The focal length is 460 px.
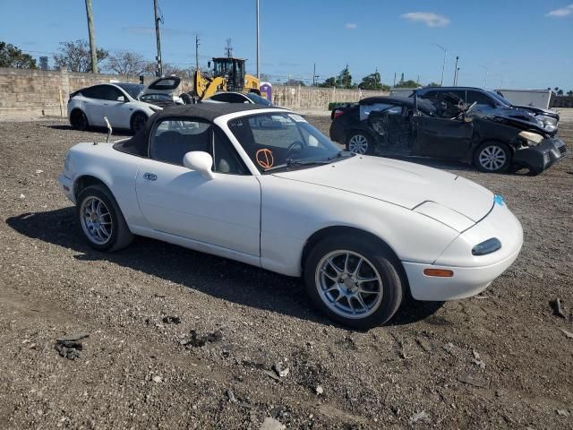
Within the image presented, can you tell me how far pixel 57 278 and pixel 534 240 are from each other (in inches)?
197

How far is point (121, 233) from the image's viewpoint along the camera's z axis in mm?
4488

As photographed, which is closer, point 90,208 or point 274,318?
point 274,318

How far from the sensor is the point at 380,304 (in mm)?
3158

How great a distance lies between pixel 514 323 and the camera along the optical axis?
346 centimetres

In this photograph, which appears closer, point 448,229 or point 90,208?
point 448,229

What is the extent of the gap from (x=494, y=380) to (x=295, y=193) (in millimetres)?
1766

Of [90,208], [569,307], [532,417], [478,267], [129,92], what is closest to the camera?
[532,417]

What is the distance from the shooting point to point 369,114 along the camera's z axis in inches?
408

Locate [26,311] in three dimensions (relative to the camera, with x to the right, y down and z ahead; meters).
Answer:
(-1.96, 0.72, 3.47)

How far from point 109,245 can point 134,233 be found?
36cm

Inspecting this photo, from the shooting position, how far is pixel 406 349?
10.1 feet

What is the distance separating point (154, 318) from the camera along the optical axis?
11.1 ft

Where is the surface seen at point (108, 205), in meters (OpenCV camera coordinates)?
(-1.73, -0.09, 4.50)

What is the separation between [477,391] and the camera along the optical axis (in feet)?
8.80

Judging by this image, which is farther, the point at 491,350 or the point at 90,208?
the point at 90,208

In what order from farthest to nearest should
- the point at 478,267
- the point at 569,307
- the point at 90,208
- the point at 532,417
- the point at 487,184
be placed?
1. the point at 487,184
2. the point at 90,208
3. the point at 569,307
4. the point at 478,267
5. the point at 532,417

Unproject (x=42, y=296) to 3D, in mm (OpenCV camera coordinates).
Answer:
(-1967, 653, 3721)

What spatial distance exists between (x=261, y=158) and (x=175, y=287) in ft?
4.33

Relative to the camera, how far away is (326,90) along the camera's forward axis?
4684 centimetres

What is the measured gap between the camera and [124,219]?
4.43 m

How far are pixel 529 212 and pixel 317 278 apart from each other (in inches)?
177

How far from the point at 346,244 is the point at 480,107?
12.9 metres
